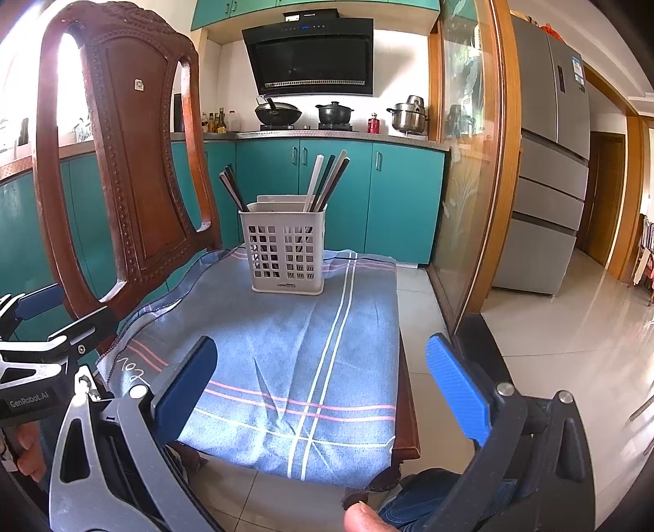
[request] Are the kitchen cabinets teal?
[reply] Yes, the kitchen cabinets are teal.
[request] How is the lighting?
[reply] The scene is brightly lit, with strong light coming from the upper left.
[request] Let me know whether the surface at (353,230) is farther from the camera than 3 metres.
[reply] No
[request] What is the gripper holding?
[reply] The gripper isn't holding anything.
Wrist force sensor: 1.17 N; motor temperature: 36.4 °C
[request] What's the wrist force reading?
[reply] 1.17 N
